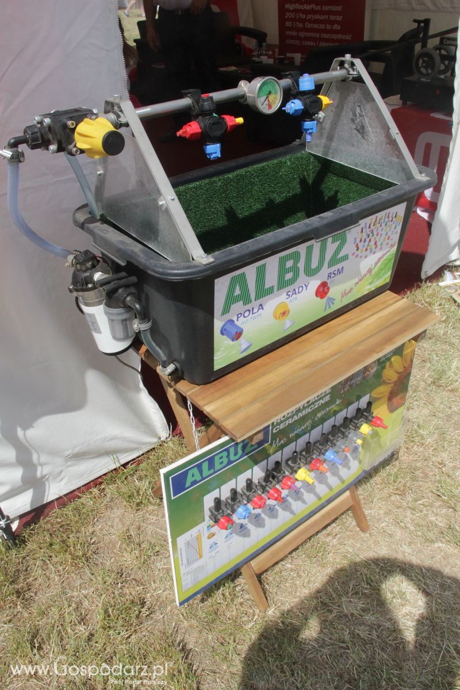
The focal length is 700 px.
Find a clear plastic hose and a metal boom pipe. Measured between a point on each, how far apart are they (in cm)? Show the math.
Clear plastic hose: pixel (19, 217), depth ≈ 154.9 cm
Metal boom pipe: pixel (227, 96), depth ≈ 152.6 cm
Offset across the image ≈ 52.9 cm
Depth offset = 154.9 - 152.6 = 2.3 cm
Straight-line distance = √(offset across the image² + depth offset²) = √(52.9² + 2.3²) = 52.9 cm
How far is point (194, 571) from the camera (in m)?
1.69
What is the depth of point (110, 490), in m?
2.26
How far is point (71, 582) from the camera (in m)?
2.02
